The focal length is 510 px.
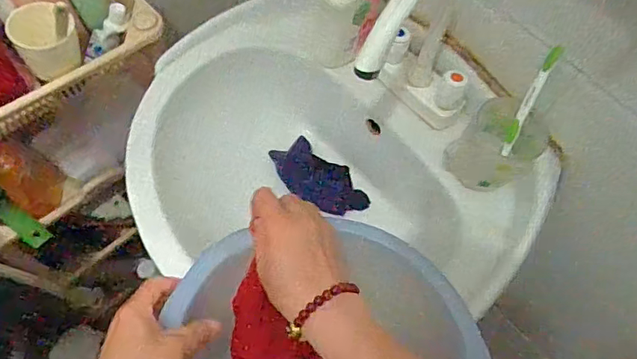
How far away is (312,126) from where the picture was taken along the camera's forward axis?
77.1 centimetres

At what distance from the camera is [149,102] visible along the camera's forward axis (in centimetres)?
67.2

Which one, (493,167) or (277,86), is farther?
(277,86)

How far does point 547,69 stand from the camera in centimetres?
55.3

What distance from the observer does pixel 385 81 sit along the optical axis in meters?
0.693

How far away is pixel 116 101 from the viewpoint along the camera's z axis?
2.643 ft

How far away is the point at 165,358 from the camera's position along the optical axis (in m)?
0.399

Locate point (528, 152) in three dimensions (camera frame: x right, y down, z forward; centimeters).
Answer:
(25.1, -3.3, 60.8)

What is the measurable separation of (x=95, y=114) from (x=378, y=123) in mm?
442

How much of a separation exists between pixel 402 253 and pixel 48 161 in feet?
1.904

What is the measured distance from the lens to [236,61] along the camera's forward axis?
28.77 inches

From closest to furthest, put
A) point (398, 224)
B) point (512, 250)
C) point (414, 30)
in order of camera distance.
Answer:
1. point (512, 250)
2. point (414, 30)
3. point (398, 224)

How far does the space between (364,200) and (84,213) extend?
0.473m

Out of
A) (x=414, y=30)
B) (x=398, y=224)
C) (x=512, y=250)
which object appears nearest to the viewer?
(x=512, y=250)

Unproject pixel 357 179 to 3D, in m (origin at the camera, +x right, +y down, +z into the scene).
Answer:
(0.059, 0.001, 0.775)

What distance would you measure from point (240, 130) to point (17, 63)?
30.0 centimetres

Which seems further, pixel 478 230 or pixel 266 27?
pixel 266 27

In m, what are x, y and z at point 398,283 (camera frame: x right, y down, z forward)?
(0.076, 0.100, 0.486)

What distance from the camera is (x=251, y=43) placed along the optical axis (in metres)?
0.723

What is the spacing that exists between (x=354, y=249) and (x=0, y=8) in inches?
19.33

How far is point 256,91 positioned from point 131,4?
0.672ft

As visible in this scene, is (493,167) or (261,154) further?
(261,154)

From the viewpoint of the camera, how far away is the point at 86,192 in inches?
32.84
